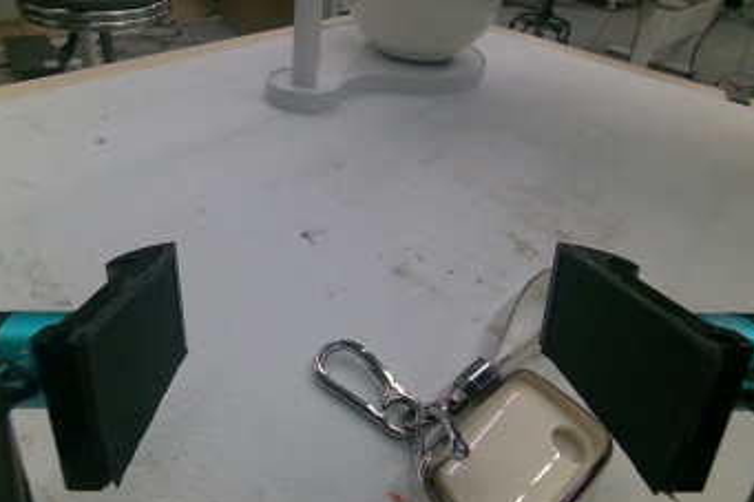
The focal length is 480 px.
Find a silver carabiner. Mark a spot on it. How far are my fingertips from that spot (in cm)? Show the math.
Where the fingertips would meet: pixel (361, 297), depth ≈ 11.4 cm
Silver carabiner: pixel (394, 392), depth ≈ 17.7 cm
Forward = object depth - fingertip depth = 17.7 - 11.4 = 6.3 cm
Right of the fingertips ≈ 1.8 cm
Down from the fingertips ≈ 3.9 cm
Straight-line distance = √(forward² + right² + down²) = √(6.3² + 1.8² + 3.9²) = 7.6 cm
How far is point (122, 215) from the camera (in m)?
0.25
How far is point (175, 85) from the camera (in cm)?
38.0
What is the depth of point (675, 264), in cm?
26.1
